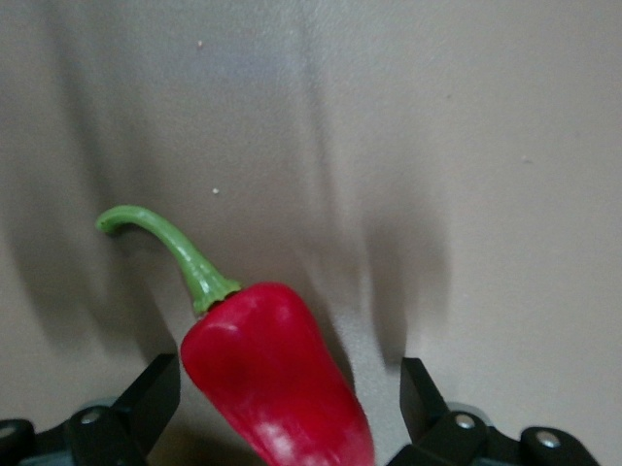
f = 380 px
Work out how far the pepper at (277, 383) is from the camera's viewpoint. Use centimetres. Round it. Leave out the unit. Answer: 12
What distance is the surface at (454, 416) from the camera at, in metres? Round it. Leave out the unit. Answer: 0.11
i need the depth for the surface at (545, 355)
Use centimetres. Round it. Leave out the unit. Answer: 15
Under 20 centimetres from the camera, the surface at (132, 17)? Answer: Yes.
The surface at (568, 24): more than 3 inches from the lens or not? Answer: Yes.
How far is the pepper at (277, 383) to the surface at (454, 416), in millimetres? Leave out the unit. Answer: 52
